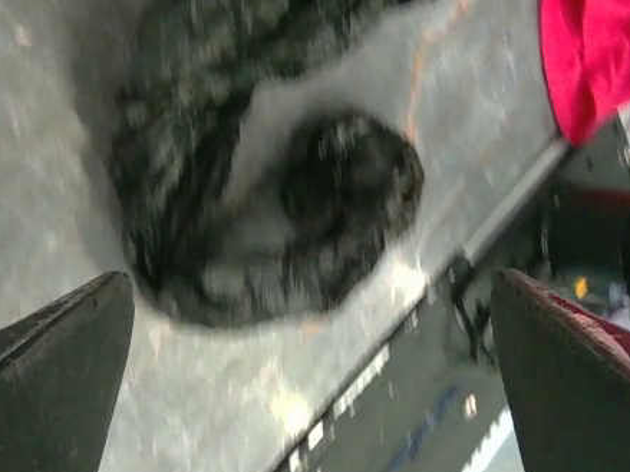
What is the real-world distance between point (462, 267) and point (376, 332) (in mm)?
73

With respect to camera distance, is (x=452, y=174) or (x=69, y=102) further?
(x=452, y=174)

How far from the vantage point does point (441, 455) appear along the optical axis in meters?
0.38

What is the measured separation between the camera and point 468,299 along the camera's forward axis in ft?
1.23

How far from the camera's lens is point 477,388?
0.39 m

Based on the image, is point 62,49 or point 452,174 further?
point 452,174

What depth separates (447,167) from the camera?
35.9 cm

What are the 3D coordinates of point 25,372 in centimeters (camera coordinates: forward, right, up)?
(9.6, -4.4, -2.1)

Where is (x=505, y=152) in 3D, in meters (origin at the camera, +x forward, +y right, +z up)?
(0.387, 0.120, 0.053)

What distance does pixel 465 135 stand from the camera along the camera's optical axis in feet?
1.20

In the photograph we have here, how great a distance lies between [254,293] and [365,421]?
0.15m

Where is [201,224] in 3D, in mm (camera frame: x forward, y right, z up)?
(238, -43, 5)

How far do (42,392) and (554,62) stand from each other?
15.21 inches

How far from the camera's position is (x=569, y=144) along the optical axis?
0.42 m

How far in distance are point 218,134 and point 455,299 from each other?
0.636 ft

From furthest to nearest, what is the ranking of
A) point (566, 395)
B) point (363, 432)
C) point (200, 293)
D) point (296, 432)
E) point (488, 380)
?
point (488, 380) → point (363, 432) → point (296, 432) → point (200, 293) → point (566, 395)

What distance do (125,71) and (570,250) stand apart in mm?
282

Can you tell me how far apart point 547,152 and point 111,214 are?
0.956 ft

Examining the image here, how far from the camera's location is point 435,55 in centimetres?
34.3

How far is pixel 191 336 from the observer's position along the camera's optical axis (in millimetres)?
279

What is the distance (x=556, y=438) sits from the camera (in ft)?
0.36

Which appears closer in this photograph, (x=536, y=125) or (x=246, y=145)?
(x=246, y=145)

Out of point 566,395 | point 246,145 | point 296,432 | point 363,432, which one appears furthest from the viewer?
point 363,432
